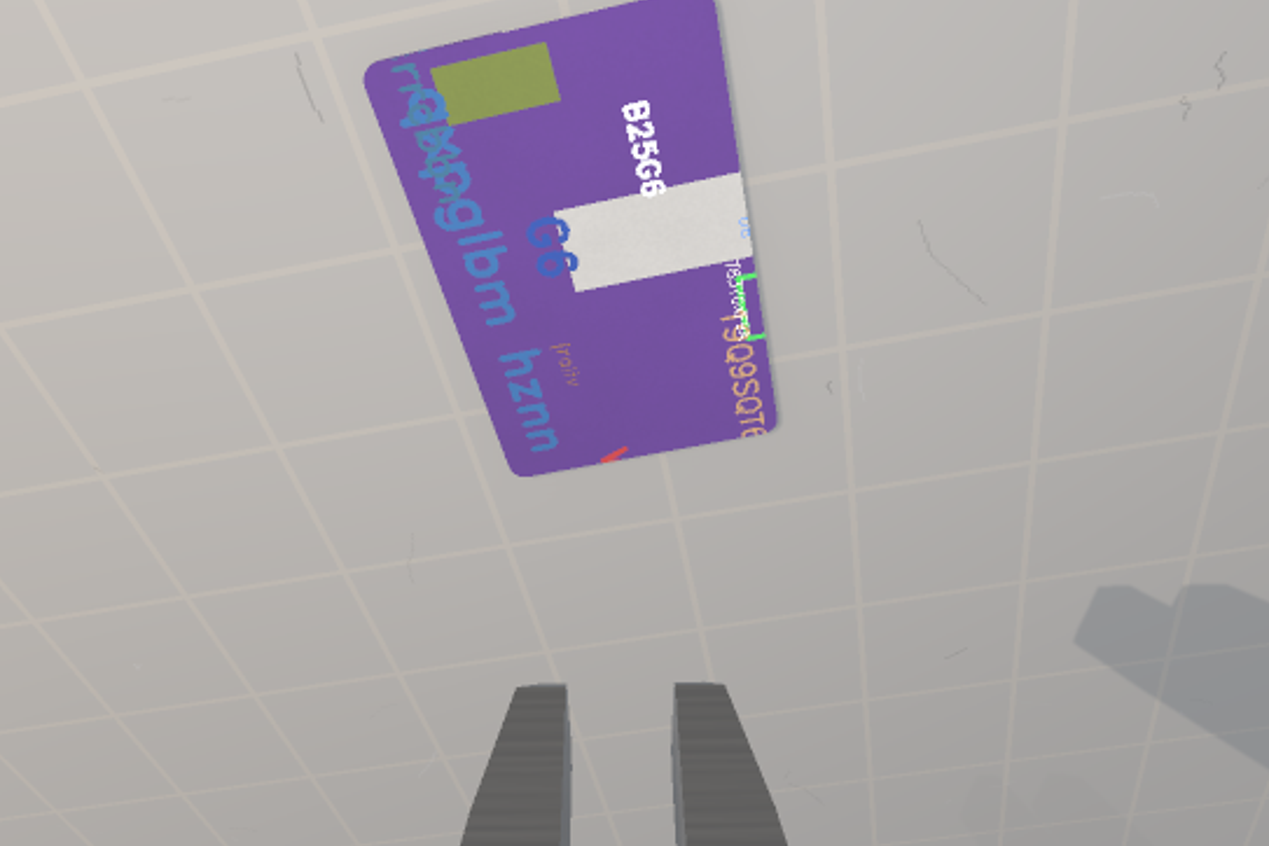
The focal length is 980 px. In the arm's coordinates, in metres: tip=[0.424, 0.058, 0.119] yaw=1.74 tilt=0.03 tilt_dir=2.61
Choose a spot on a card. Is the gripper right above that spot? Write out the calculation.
Card: at (587, 227)
Going straight down, the gripper lands at: (605, 343)
Gap right in the picture ~ -0.003 m
Gap up in the picture ~ 0.024 m
Picture right, in the arm's axes = (cos(yaw), sin(yaw)) = (cos(1.74), sin(1.74)) = (-0.168, 0.986)
Picture up, in the arm's axes = (-sin(yaw), cos(yaw)) = (-0.986, -0.168)
Move = gap right * picture right + gap up * picture up = -0.003 * (-0.168, 0.986) + 0.024 * (-0.986, -0.168) = (-0.023, -0.007) m
Goal = tip + move = (0.424, 0.058) + (-0.023, -0.007) = (0.401, 0.051) m
Length of the move = sqrt((-0.023)**2 + (-0.007)**2) = 0.024 m
Lined up (within 0.02 m)? 0.024 >= 0.02, so no
